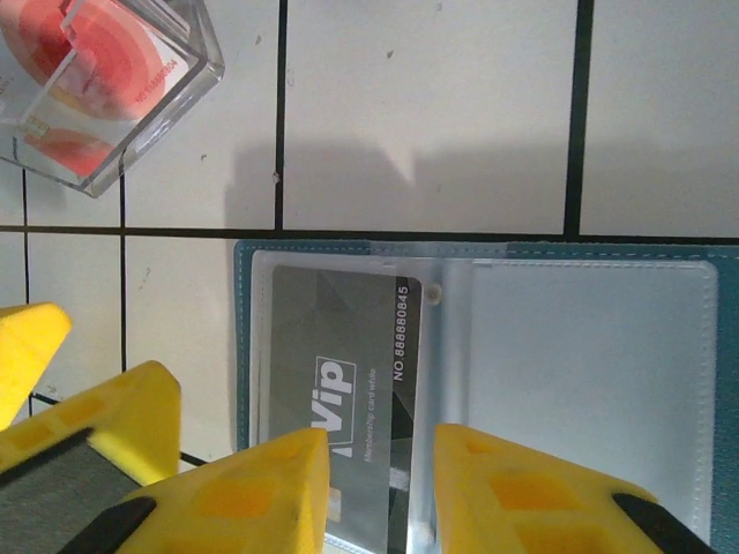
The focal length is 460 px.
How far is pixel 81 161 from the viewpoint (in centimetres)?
20.6

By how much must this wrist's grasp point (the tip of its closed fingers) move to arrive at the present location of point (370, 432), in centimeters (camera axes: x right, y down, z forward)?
(-0.2, 1.1, 4.5)

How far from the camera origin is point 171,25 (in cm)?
16.6

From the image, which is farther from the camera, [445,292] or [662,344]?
[445,292]

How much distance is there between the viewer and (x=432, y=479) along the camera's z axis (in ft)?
0.43

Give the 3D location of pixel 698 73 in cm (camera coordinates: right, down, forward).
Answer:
(7.4, -4.7, 10.2)

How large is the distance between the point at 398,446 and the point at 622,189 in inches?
3.60

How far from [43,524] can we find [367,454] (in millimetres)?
82

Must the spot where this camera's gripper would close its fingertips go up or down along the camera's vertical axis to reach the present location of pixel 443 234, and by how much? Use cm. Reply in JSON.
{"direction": "up", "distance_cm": 4.8}

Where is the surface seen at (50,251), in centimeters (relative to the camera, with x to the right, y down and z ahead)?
(-18.0, -1.7, 25.6)

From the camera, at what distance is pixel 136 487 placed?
0.392 ft

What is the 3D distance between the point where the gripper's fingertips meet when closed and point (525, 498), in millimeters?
31

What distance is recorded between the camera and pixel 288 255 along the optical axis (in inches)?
6.01

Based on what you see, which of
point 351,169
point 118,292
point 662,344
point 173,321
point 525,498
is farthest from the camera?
point 118,292

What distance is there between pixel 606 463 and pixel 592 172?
0.236 ft

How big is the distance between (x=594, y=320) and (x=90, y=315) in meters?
0.24

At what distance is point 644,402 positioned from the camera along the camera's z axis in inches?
4.15

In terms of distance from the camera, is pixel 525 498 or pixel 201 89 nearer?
pixel 525 498

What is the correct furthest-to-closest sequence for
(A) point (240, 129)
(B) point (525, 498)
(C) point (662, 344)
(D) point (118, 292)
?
1. (D) point (118, 292)
2. (A) point (240, 129)
3. (C) point (662, 344)
4. (B) point (525, 498)

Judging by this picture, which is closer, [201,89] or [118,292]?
[201,89]

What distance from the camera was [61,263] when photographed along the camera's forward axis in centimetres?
25.0

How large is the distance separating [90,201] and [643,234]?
9.62 inches

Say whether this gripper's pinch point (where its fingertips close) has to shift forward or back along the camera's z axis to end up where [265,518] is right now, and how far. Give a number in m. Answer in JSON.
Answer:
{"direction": "back", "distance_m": 0.034}

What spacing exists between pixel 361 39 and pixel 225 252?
9.4 centimetres

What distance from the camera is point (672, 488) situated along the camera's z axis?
103 millimetres

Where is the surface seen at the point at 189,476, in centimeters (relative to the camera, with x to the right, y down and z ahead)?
(-2.8, 3.0, 7.0)

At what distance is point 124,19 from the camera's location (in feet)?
0.52
